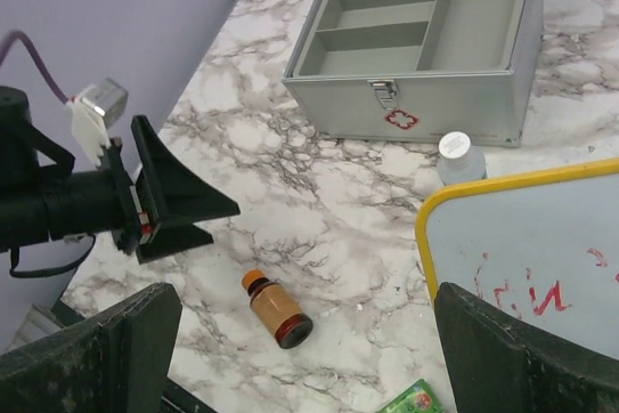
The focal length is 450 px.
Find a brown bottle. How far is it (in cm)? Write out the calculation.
Position in the image: (278, 313)
Edge pixels: (245, 273), (302, 341)
Apparent size = √((302 − 245)² + (341 − 273)²) = 89 px
Real size ≈ 10.4 cm
Depth = focal length × real size / apparent size = 450 × 10.4 / 89 = 52.6 cm
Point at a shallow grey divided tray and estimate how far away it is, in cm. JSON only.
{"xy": [450, 19], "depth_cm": 49.2}
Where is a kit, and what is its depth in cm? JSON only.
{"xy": [415, 51], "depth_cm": 49.7}
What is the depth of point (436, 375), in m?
0.43
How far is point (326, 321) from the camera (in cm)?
50.4
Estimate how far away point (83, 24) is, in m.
0.68
